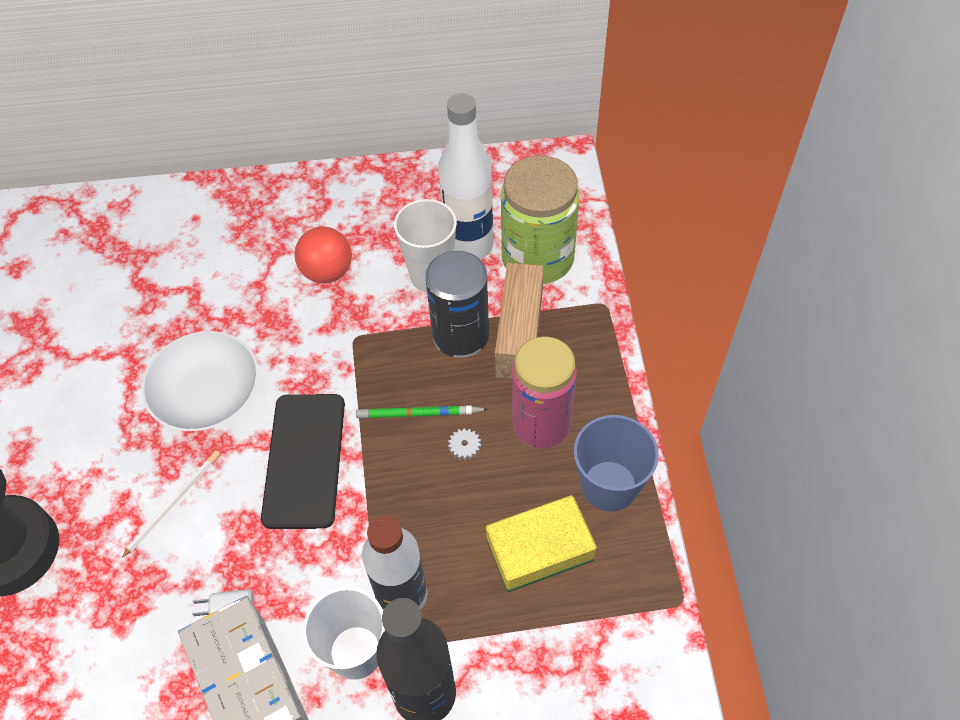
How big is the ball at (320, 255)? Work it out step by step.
Real size: about 6.6 cm
Edge pixels: (294, 255), (351, 255)
Size in pixels = 351 - 294 = 57 px
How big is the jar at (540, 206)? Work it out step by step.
Real size: about 12.4 cm
Edge pixels: (540, 156), (540, 265)
Size in pixels = 265 - 156 = 109 px
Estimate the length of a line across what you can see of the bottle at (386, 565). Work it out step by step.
Real size: about 5.0 cm
Edge pixels: (366, 571), (420, 557)
Size in pixels = sqrt((420 - 366)^2 + (571 - 557)^2) = 56 px
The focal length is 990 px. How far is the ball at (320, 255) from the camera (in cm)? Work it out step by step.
Depth = focal length * real size / size in pixels = 990 * 6.6 / 57 = 114.6 cm
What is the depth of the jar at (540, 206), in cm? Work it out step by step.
Depth = focal length * real size / size in pixels = 990 * 12.4 / 109 = 112.6 cm
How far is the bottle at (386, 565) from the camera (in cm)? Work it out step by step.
Depth = focal length * real size / size in pixels = 990 * 5.0 / 56 = 88.4 cm
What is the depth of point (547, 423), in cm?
102.0
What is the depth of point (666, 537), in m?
1.01
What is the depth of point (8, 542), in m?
0.97
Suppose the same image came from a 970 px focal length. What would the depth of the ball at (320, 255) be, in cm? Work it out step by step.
Depth = focal length * real size / size in pixels = 970 * 6.6 / 57 = 112.3 cm
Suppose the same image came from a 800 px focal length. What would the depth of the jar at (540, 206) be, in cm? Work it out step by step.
Depth = focal length * real size / size in pixels = 800 * 12.4 / 109 = 91.0 cm
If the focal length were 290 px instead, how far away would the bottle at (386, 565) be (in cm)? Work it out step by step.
Depth = focal length * real size / size in pixels = 290 * 5.0 / 56 = 25.9 cm
